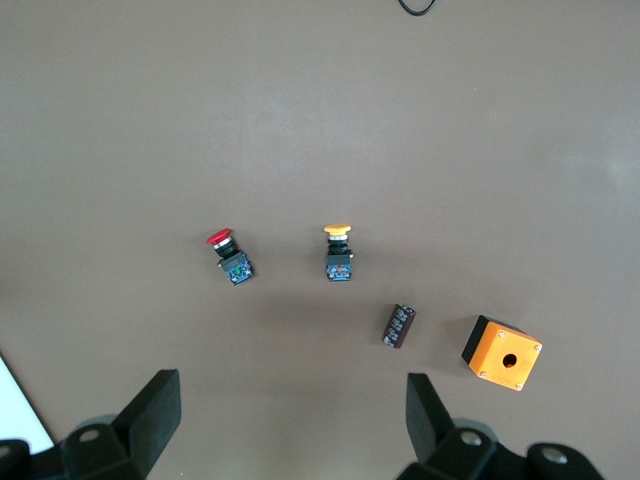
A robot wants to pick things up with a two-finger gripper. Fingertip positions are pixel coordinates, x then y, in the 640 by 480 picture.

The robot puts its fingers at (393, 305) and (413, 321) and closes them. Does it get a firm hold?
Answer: Yes

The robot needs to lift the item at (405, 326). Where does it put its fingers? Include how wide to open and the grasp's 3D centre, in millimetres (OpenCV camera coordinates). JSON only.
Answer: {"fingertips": [[377, 314], [417, 333]], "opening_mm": 72, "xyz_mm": [116, 128, 599]}

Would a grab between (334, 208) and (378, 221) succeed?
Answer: No

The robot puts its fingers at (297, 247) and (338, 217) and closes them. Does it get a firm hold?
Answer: No

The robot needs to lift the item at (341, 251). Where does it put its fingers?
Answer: [[320, 251], [357, 251]]

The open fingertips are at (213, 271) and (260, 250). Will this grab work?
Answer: Yes

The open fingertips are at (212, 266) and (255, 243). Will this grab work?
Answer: Yes

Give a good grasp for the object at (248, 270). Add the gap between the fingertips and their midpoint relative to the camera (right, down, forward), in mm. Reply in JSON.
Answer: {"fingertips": [[217, 264], [249, 244]], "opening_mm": 58, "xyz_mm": [-132, 20, 574]}

